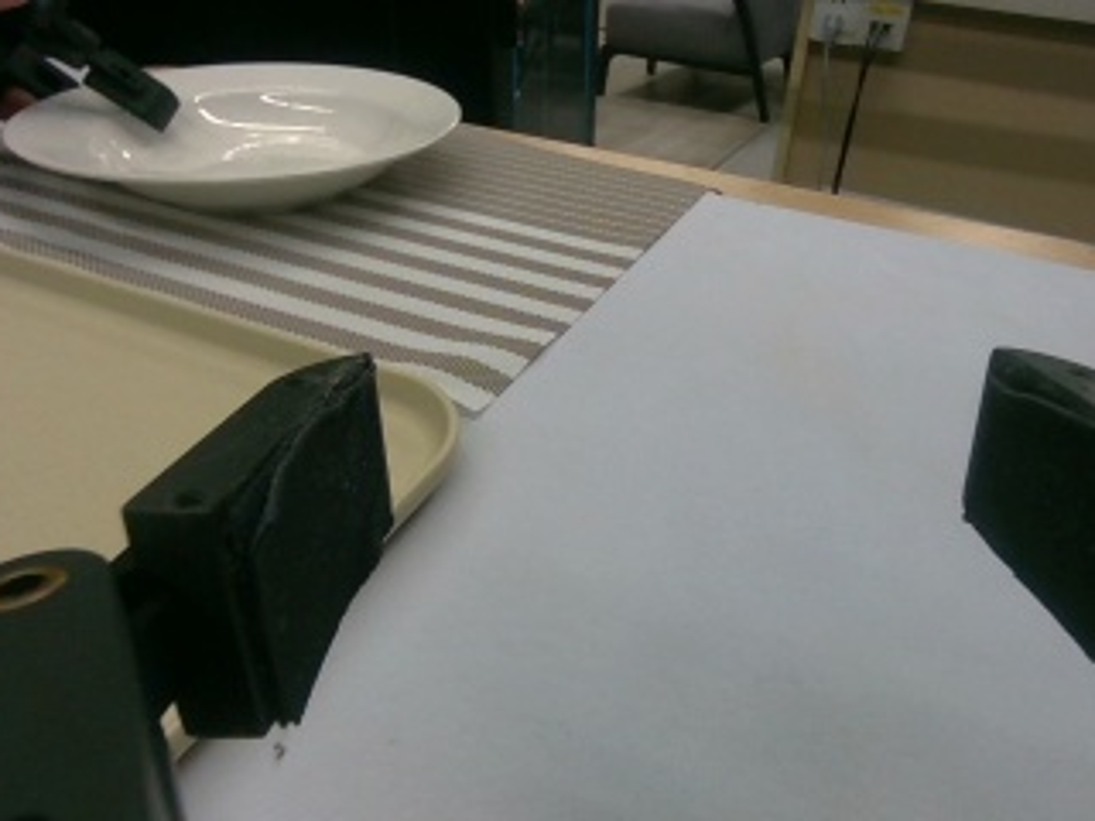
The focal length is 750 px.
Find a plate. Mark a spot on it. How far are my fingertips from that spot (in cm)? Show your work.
Where the fingertips would meet: pixel (684, 453), depth ≈ 11.2 cm
Plate: pixel (285, 131), depth ≈ 44.6 cm
Forward = object depth - fingertip depth = 44.6 - 11.2 = 33.4 cm
Right of the fingertips ≈ -21.3 cm
Down from the fingertips ≈ -17.5 cm
Distance = sqrt(forward^2 + right^2 + down^2) = sqrt(33.4^2 + (-21.3)^2 + (-17.5)^2) = 43.3 cm
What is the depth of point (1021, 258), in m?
0.382
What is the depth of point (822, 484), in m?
0.230
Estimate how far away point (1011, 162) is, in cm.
133.5
